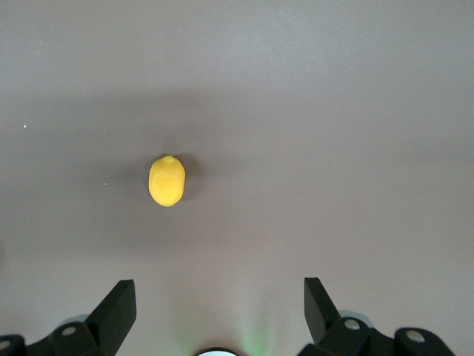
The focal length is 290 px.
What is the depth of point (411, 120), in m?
0.504
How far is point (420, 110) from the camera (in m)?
0.498
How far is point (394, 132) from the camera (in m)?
0.510
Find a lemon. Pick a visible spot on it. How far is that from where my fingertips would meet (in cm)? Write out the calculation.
Where the fingertips would meet: pixel (220, 283), depth ≈ 16.4 cm
Lemon: pixel (167, 170), depth ≈ 46.3 cm
Forward = object depth - fingertip depth = 46.3 - 16.4 = 29.9 cm
Right of the fingertips ≈ -10.5 cm
Down from the fingertips ≈ -7.3 cm
Distance = √(forward² + right² + down²) = √(29.9² + (-10.5)² + (-7.3)²) = 32.5 cm
